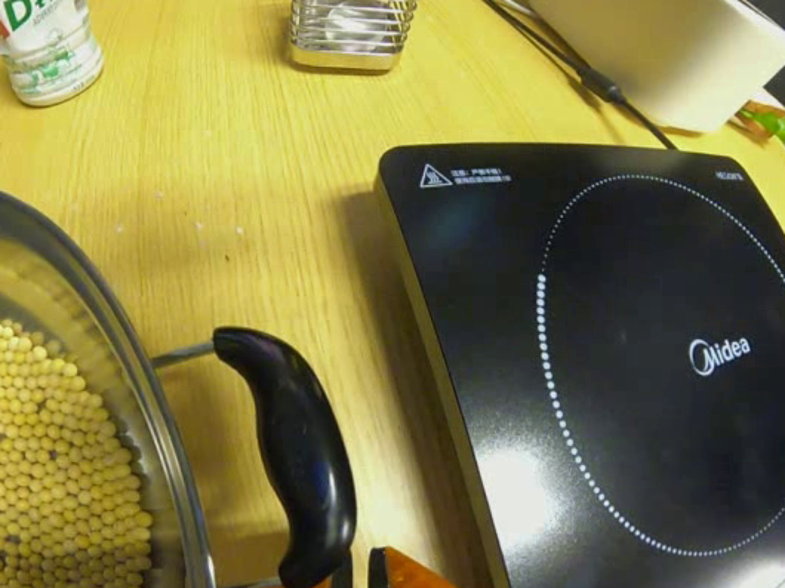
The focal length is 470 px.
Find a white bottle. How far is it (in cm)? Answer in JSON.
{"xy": [40, 45], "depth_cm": 18.4}
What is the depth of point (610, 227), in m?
0.175
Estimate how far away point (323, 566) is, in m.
0.111
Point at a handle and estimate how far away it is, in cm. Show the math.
Position in the image: (298, 433)
Edge pixels: (262, 459), (340, 436)
Size in pixels = sqrt((340 - 262)**2 + (459 - 436)**2) = 81 px
Real size ~ 2.2 cm
Distance from the camera = focal length * real size / size in pixels = 470 * 2.2 / 81 = 12.8 cm
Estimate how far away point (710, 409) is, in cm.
15.2
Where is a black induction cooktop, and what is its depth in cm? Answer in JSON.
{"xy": [613, 304], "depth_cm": 16.3}
